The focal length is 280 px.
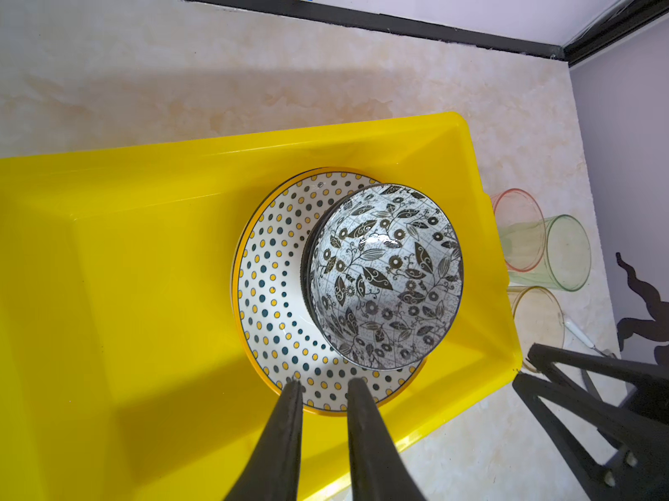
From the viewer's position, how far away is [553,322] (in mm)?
329

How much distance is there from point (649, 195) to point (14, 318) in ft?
2.719

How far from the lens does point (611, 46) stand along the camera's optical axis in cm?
52.4

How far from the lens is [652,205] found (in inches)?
20.53

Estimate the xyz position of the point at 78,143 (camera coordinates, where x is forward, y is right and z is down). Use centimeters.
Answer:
(22.6, -21.8, -8.5)

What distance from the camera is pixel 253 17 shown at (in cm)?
29.3

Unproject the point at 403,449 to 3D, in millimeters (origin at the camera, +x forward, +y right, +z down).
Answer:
(223, 52, 142)

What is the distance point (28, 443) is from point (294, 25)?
390mm

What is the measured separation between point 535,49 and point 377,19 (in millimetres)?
345

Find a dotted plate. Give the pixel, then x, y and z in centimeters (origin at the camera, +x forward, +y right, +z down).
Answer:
[277, 304], at (25.4, -5.2, 4.5)

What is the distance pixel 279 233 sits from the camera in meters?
0.257

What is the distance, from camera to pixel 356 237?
0.235 m

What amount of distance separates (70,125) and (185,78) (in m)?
0.104

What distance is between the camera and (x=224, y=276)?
263 mm

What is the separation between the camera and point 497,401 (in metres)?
0.405

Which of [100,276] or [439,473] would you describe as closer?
[100,276]

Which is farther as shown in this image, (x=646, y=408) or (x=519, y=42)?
(x=519, y=42)

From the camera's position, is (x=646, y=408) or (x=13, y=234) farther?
(x=646, y=408)
